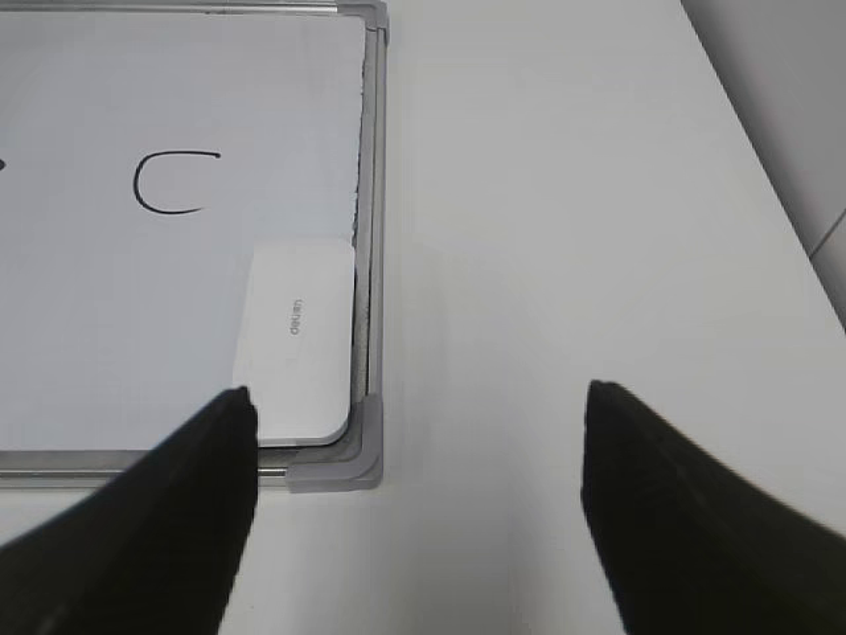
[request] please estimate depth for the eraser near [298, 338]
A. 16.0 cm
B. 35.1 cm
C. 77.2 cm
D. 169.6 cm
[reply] B
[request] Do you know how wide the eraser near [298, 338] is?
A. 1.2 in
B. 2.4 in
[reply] B
